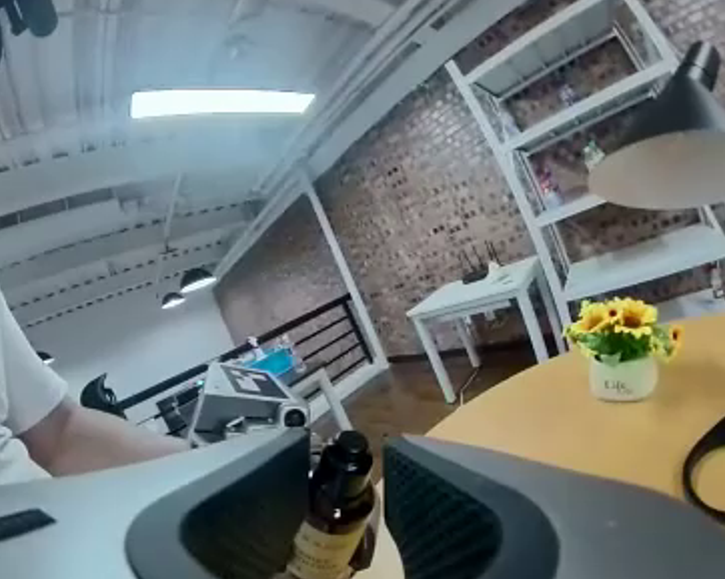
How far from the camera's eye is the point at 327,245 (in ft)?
12.35

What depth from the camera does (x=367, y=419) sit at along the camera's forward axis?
251.5cm

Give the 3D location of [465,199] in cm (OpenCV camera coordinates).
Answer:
(85.1, -73.4, 236.7)

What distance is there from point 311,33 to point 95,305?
19.271 feet

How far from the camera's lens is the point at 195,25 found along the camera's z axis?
1.45m

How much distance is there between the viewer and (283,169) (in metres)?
3.27

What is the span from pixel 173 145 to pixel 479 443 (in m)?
3.36

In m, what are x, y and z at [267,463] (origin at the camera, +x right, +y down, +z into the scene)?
(-0.027, 0.052, 0.080)

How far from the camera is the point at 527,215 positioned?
1.47 metres

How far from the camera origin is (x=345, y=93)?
7.599 feet

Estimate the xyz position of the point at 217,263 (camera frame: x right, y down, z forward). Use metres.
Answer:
(-2.894, -0.512, 5.617)

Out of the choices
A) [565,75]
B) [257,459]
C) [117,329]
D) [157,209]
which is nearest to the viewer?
[257,459]

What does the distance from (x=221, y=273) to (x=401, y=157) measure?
4.78m

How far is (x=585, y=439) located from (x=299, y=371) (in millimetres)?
1531

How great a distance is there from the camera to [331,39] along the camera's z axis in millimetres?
2087

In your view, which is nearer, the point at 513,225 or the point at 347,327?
the point at 513,225

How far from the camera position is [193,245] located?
4.96 meters

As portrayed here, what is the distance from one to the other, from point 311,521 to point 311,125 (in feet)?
10.03

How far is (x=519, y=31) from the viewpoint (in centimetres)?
158.3

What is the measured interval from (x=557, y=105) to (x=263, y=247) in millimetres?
4504

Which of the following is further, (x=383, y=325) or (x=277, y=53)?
(x=383, y=325)

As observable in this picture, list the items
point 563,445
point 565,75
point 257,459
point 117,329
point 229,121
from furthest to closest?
point 117,329 → point 229,121 → point 565,75 → point 563,445 → point 257,459

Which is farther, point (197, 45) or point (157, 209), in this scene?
point (157, 209)
